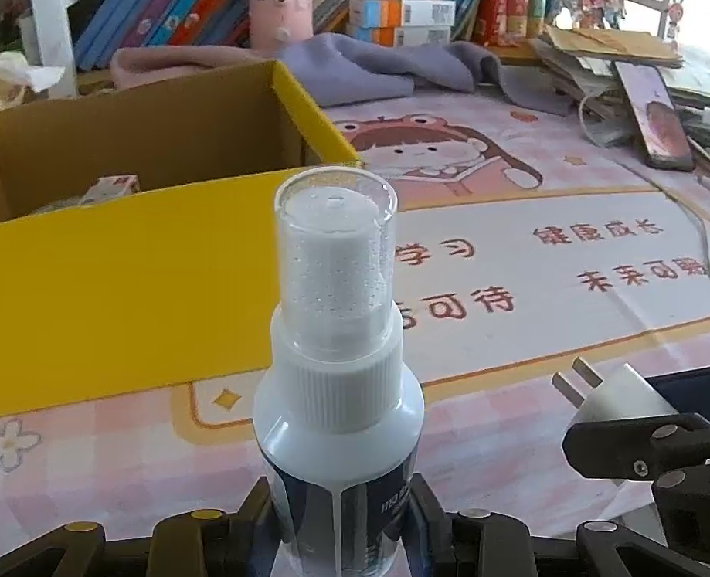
Say whether pixel (315, 445) is located less than 4.8 cm from the camera that shot this. (Y/N)
N
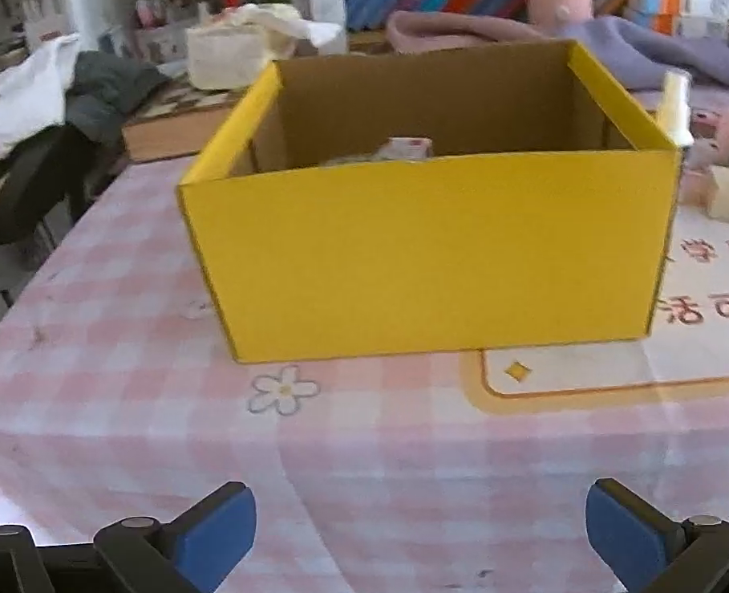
Say whether pixel (678, 449) is located less than 60 cm from the camera that shot this. (Y/N)
Y
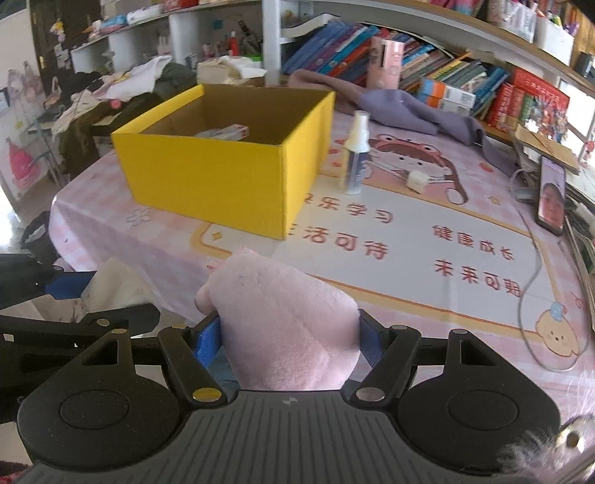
Say whether pixel (60, 185) is located less than 40 cm from the camera that shot this. (Y/N)
N
